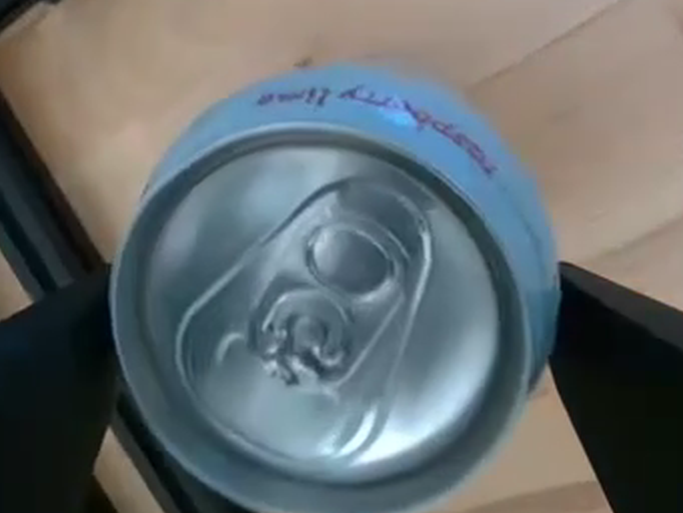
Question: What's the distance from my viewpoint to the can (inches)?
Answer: Approx. 3.3 inches.

